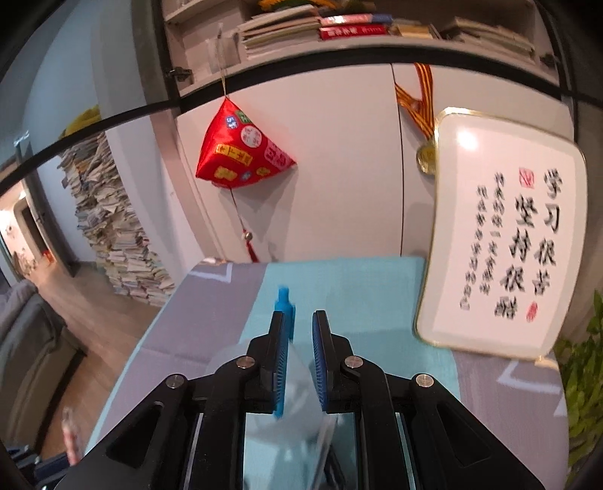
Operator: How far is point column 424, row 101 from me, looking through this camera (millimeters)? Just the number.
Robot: 320
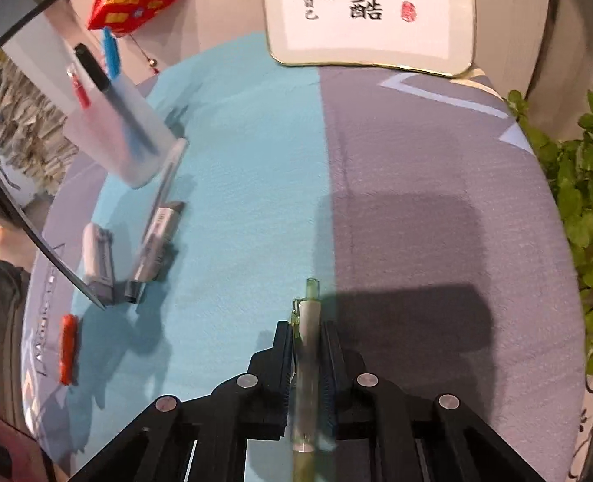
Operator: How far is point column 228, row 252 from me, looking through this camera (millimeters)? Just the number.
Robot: 158
